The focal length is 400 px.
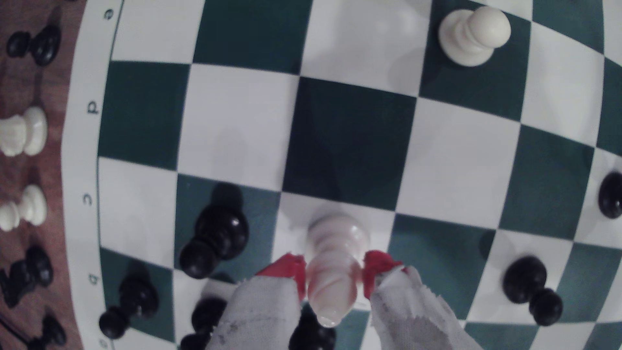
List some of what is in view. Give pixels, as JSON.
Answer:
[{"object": "black pawn", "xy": [215, 235]}]

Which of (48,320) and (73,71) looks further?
(48,320)

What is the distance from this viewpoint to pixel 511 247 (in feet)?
0.416

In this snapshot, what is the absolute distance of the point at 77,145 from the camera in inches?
5.07

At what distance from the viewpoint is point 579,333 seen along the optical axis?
5.23 inches

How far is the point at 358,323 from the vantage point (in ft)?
0.446

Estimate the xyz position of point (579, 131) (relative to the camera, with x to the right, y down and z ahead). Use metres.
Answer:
(0.091, -0.019, 0.116)

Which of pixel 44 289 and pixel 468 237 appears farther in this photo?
pixel 44 289

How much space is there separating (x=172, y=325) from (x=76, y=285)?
0.054 m

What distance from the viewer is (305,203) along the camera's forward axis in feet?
0.419

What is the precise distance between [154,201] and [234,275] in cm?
3.9

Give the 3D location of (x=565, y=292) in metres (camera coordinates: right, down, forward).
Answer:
(0.097, 0.045, 0.129)

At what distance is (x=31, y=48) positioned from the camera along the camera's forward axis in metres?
0.109

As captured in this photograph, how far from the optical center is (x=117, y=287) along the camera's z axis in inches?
5.54

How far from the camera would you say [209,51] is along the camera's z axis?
119 millimetres

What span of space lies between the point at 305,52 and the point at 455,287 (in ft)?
0.308
